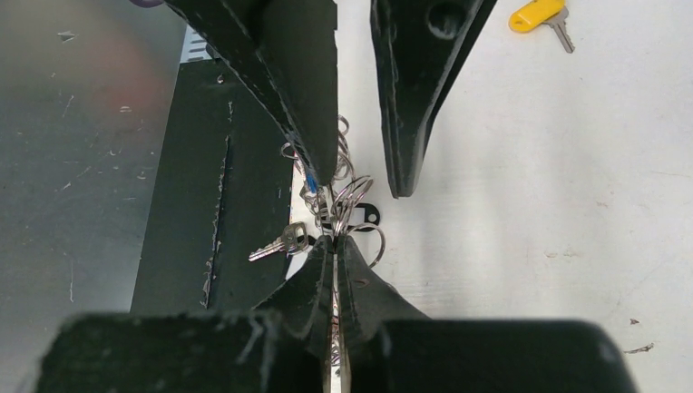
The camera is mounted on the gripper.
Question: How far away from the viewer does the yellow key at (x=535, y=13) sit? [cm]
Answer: 32.7 centimetres

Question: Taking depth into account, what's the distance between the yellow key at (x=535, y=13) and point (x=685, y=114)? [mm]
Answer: 135 millimetres

